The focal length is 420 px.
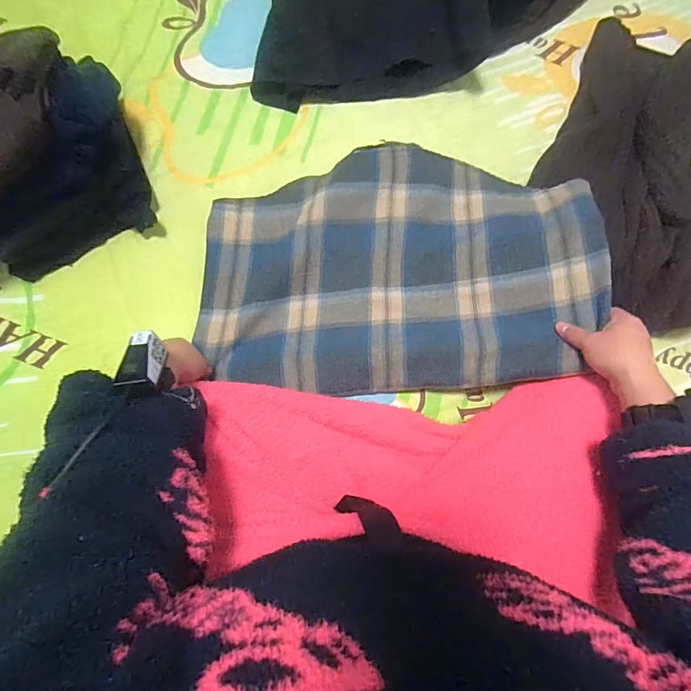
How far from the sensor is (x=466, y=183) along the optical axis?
1.996 ft

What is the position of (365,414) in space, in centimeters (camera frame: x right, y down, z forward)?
(2.6, 8.9, 54.3)

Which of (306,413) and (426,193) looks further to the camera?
(426,193)

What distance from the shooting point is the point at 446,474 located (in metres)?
0.483

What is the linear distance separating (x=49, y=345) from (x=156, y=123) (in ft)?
1.194

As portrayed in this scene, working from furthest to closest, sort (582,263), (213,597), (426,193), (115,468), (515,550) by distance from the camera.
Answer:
(426,193) → (582,263) → (515,550) → (115,468) → (213,597)

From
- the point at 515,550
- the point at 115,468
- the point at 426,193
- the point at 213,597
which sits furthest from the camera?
the point at 426,193

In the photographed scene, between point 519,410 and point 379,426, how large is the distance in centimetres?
17.0

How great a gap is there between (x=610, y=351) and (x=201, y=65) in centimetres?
70.6

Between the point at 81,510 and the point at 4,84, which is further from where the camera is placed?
the point at 4,84

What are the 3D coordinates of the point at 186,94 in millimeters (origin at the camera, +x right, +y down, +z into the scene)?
(-247, -388, 653)

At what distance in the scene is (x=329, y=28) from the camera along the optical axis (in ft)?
2.058

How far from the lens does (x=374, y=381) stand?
1.813ft

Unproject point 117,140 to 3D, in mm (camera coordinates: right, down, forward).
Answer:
(-296, -265, 547)

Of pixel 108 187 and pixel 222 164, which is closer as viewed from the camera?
pixel 108 187

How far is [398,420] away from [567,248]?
11.85 inches

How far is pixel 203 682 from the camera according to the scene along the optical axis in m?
0.199

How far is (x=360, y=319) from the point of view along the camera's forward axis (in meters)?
0.567

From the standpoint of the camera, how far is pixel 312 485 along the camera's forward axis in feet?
1.569

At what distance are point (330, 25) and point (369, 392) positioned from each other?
0.545 m

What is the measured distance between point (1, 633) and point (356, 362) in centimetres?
40.9

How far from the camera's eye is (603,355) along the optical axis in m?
0.447

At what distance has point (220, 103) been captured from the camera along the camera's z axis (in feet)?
2.147
